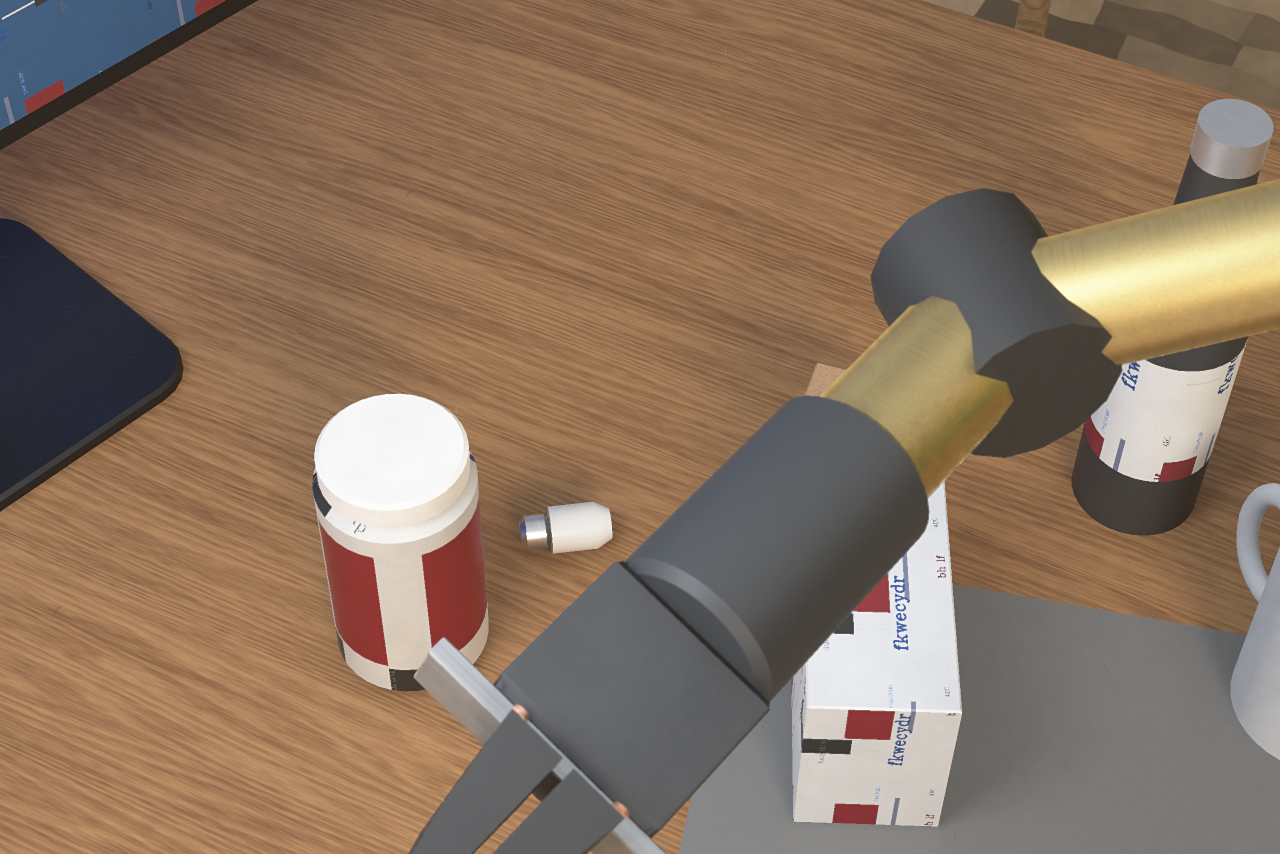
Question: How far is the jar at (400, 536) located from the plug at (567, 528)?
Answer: 0.139 metres

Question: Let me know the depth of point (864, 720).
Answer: 0.867 metres

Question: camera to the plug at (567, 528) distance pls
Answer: 1.007 metres

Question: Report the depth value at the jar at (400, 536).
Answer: 0.884 metres

